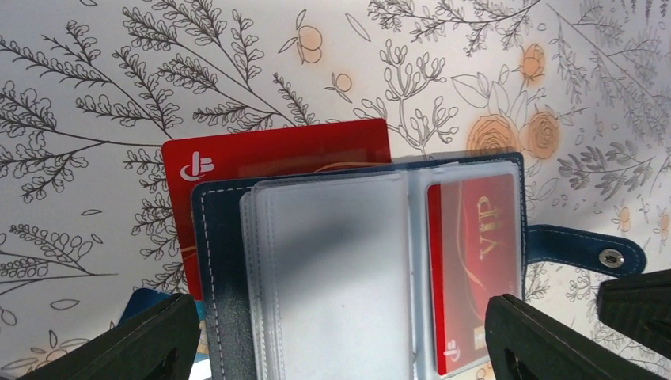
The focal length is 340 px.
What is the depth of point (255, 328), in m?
0.111
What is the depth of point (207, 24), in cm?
11.1
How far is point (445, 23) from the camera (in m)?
0.154
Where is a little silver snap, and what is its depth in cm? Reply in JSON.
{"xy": [611, 257], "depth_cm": 16.9}
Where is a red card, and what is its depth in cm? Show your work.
Position in the image: (471, 206)
Endpoints: (471, 179), (482, 358)
Apparent size = √((482 − 471)² + (358 − 179)²) = 179 px
Actual size ≈ 8.6 cm
Distance from the camera = focal length × actual size ÷ apparent size = 340 × 8.6 ÷ 179 = 16.3 cm
